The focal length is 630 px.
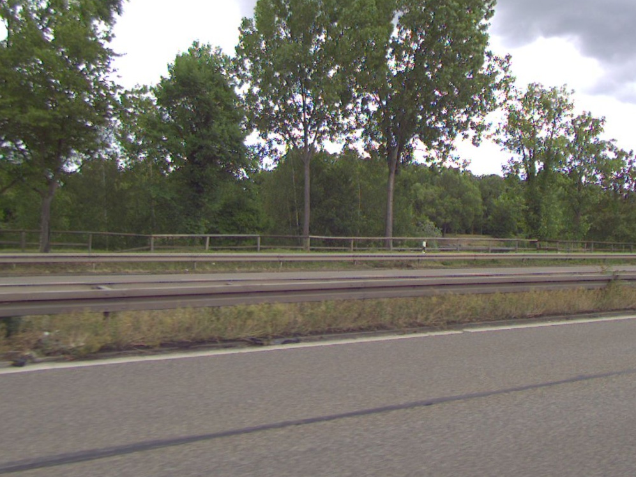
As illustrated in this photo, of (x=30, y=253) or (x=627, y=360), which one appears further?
(x=30, y=253)

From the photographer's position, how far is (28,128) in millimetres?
23677

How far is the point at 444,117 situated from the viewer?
1397 inches

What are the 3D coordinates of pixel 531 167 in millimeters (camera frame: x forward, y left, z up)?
(48768, -16532, 5256)

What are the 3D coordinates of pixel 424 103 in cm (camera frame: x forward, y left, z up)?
(3745, -635, 771)

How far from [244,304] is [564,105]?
45.0 meters

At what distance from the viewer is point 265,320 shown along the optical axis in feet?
30.4

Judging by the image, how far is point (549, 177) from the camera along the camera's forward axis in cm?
5375

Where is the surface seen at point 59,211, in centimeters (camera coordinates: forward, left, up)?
(3490, 1436, 146)

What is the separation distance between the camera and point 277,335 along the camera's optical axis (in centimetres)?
906

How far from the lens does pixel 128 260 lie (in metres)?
24.8

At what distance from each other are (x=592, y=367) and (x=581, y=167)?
46.2 metres

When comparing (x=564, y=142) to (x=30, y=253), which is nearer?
(x=30, y=253)

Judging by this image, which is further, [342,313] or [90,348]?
[342,313]

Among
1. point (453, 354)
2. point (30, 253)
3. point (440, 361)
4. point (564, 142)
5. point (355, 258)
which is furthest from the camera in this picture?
point (564, 142)

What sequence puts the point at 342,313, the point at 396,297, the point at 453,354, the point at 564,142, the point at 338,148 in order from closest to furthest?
the point at 453,354 < the point at 342,313 < the point at 396,297 < the point at 338,148 < the point at 564,142

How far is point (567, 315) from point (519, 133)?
1492 inches

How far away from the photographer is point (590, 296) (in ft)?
43.1

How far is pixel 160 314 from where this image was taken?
8.34 metres

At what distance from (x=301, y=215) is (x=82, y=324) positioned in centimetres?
3209

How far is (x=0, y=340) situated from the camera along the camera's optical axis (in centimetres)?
772

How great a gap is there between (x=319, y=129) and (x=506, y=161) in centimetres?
1968

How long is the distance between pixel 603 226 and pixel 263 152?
40662mm
